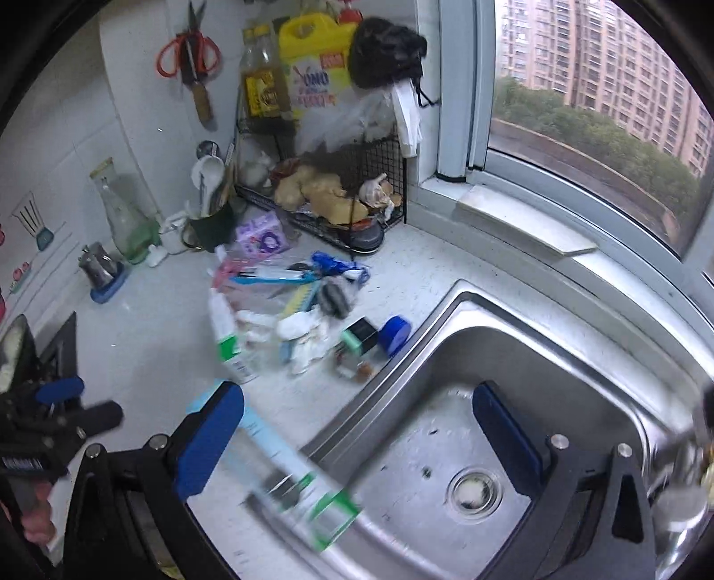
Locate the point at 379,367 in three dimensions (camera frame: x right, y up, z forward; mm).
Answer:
(24, -67, 291)

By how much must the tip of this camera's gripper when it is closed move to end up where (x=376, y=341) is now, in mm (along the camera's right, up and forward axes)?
(19, -2, 168)

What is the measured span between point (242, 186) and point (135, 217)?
0.27 metres

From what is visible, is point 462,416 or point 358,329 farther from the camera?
point 462,416

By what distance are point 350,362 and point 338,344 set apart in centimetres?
2.8

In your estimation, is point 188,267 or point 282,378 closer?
point 282,378

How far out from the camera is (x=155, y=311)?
39.3cm

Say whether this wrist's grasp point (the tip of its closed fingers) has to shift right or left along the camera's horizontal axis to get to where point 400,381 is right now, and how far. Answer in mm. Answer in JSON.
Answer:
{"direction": "right", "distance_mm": 44}

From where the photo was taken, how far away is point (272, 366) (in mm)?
300

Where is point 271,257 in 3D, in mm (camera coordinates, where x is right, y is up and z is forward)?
(-136, 76, 410)

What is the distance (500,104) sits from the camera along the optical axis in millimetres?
316

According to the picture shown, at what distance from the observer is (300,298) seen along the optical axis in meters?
0.32

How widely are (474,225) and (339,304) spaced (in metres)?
0.24

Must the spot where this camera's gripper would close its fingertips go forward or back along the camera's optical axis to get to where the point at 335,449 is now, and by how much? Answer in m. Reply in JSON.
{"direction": "forward", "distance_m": 0.114}

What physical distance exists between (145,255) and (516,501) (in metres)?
0.90

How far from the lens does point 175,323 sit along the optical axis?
0.38 meters

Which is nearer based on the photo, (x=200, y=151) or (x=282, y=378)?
(x=282, y=378)

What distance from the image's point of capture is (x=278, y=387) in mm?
283

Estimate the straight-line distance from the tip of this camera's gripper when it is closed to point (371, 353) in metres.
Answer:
0.17

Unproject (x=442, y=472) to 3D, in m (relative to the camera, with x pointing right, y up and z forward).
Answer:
(0.133, -0.263, 0.357)

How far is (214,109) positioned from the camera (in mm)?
393

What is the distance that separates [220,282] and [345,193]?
219 millimetres

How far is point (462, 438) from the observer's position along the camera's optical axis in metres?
0.39

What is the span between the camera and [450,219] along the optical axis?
39.5cm

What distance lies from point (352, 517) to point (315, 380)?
15.1 centimetres
